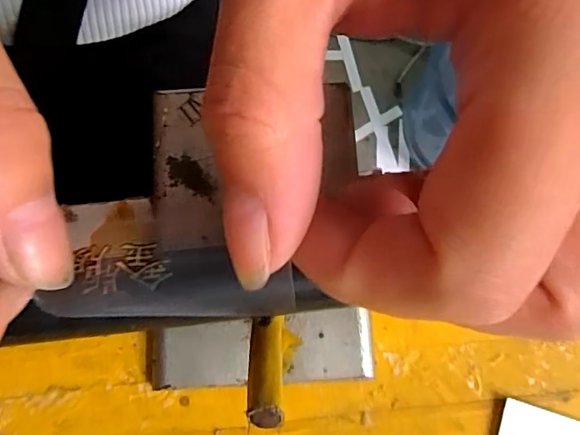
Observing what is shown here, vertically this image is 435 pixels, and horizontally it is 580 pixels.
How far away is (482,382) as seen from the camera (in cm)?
13.7

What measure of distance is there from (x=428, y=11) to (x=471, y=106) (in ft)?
0.065

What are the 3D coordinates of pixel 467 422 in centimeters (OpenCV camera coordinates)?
(4.6, 5.3, 13.4)

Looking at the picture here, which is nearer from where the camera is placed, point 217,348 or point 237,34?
point 237,34

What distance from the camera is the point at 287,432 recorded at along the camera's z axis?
132 mm

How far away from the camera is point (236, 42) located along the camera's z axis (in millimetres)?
79

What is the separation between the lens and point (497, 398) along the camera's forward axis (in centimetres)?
13.5

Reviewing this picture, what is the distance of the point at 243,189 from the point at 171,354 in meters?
0.066

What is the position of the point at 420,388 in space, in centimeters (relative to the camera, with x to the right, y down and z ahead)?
(3.4, 4.5, 13.6)

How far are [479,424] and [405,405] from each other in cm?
1.9

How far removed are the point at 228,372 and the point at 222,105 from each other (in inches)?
3.01

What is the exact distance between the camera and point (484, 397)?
13.6 centimetres

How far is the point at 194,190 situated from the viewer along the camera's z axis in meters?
0.141

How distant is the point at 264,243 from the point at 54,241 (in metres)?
0.039

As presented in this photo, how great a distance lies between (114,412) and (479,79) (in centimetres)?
11.8

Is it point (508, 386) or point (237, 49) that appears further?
point (508, 386)

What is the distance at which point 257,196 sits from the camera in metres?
0.083

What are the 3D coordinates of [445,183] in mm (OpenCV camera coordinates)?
(22, -5, 74)

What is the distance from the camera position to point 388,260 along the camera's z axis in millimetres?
79

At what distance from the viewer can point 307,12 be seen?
79mm
